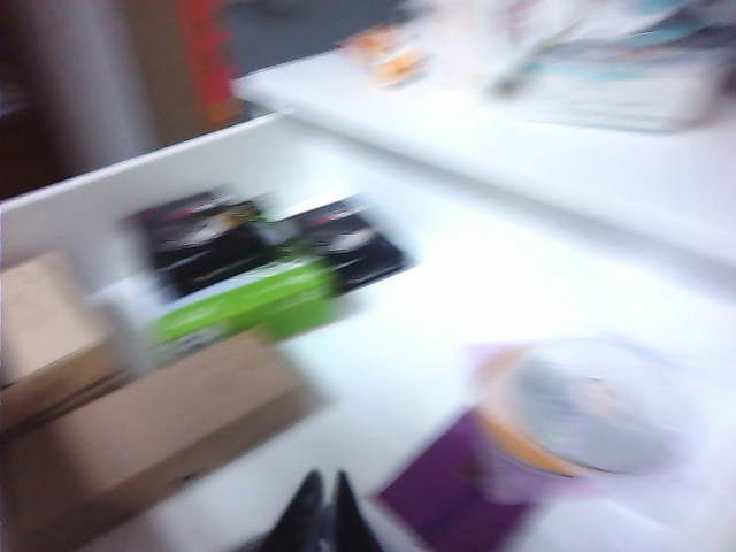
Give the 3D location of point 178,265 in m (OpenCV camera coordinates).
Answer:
(-0.161, -0.008, 0.431)

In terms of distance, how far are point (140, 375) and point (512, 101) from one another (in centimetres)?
38.2

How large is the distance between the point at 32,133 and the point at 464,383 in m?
1.932

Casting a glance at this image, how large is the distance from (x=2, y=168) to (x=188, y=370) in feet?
5.861

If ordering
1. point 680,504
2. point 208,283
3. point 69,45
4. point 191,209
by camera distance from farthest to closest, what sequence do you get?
point 69,45 > point 191,209 > point 208,283 > point 680,504

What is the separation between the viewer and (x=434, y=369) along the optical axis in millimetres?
410

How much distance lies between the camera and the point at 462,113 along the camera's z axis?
0.432 metres

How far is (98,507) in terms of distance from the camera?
313 mm

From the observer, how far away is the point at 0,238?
45.0 cm

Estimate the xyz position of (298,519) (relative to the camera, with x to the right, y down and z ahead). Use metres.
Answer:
(-0.012, 0.038, 0.081)

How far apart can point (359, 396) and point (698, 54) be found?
0.347 meters

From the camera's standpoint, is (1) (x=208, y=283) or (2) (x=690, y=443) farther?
(1) (x=208, y=283)

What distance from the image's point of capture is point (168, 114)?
174.1 cm

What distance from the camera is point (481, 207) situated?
408 mm

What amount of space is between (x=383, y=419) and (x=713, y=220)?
0.239 m

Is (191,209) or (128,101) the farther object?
(128,101)

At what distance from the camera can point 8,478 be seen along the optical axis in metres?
0.322

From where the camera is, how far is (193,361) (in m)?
0.393

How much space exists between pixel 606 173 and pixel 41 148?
6.597ft

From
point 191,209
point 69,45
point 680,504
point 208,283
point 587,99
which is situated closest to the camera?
point 680,504

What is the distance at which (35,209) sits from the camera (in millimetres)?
458

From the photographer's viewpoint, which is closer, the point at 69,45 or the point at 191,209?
the point at 191,209

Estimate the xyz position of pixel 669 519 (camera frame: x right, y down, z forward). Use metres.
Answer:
(0.170, 0.141, 0.302)
